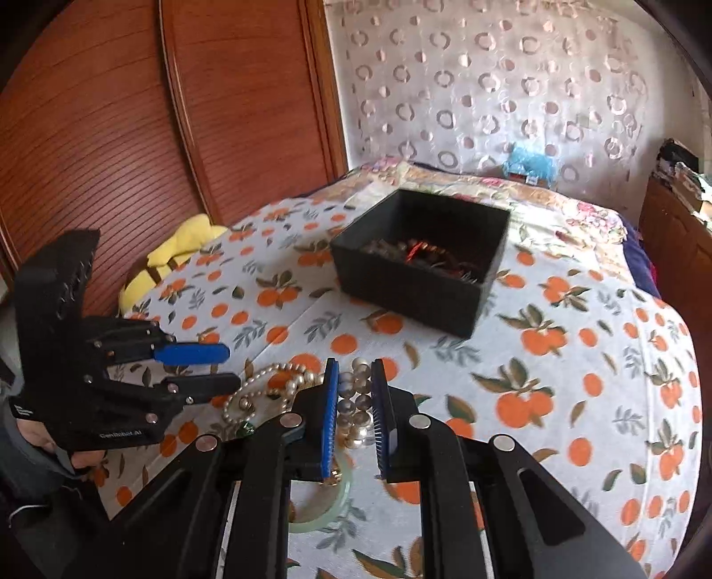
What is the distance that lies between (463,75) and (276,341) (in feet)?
6.783

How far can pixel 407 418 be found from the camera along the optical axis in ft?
0.264

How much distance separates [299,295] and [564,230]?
3.451 feet

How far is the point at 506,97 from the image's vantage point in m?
1.257

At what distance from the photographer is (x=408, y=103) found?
1.643 m

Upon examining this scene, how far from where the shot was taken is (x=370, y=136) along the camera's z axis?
6.506 feet

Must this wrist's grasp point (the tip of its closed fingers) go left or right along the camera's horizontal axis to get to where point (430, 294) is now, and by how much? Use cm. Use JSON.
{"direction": "right", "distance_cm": 5.3}

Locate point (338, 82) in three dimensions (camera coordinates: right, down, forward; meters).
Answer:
(-0.133, -1.805, 1.739)

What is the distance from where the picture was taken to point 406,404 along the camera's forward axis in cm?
9.2

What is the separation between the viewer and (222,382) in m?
0.163

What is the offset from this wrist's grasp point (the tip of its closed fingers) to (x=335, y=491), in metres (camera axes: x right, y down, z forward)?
(-0.013, 0.077, 0.005)

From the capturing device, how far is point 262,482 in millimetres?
53

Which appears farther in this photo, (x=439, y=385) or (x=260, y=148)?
(x=260, y=148)

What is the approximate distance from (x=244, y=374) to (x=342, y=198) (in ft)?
3.147

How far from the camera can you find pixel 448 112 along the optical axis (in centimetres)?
154.4

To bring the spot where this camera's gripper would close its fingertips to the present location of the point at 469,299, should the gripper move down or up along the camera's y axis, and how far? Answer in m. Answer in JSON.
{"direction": "up", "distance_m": 0.037}

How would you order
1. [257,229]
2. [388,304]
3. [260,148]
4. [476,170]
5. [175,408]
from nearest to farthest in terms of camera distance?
[175,408]
[388,304]
[257,229]
[260,148]
[476,170]

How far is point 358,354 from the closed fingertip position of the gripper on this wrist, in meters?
0.078

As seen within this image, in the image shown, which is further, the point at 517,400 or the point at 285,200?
the point at 285,200

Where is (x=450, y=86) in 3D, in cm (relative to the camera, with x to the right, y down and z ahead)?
(66.9, -149.9, 139.7)

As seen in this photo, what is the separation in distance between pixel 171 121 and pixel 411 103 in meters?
1.705

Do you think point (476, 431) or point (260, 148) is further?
point (260, 148)

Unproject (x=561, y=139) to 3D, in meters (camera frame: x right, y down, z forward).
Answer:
(1.405, -1.092, 1.216)

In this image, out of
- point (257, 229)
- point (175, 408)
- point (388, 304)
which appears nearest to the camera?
point (175, 408)

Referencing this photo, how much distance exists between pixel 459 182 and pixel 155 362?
53.13 inches

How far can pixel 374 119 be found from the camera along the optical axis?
186.0 centimetres

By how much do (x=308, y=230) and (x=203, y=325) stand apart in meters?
0.188
